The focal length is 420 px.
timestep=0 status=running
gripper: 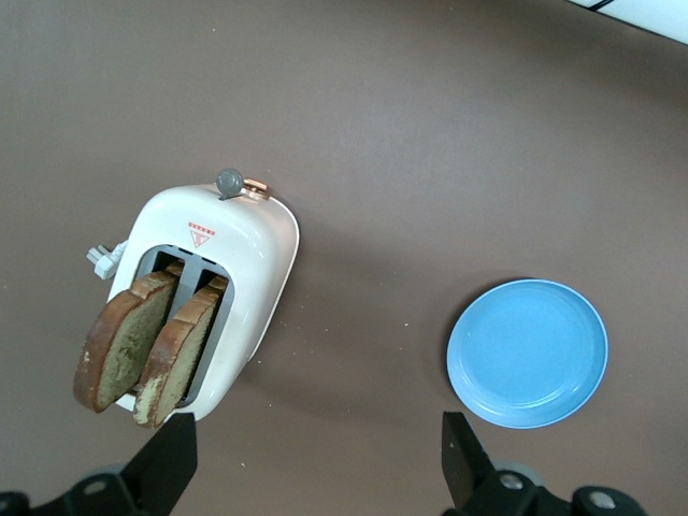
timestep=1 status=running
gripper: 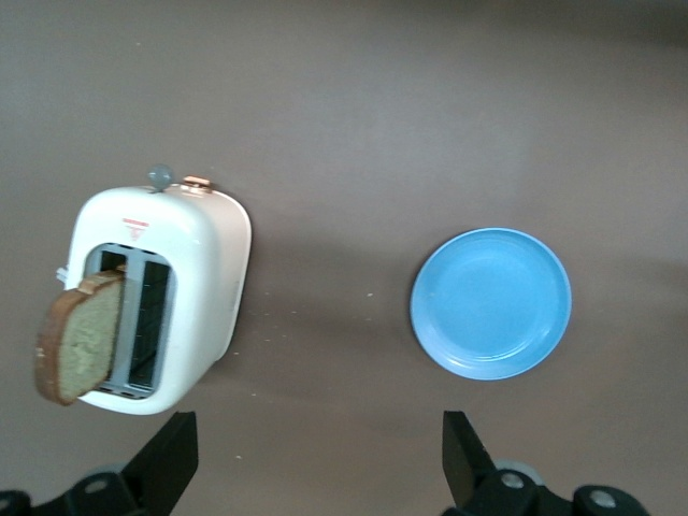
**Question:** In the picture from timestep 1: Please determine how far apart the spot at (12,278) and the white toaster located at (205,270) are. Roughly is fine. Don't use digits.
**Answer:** thirty-six centimetres

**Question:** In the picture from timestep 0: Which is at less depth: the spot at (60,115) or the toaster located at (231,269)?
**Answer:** the toaster located at (231,269)

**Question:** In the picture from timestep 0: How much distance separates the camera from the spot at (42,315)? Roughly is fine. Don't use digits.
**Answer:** fifty-five centimetres

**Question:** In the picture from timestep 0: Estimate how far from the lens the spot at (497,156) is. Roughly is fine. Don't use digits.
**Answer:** fifty centimetres

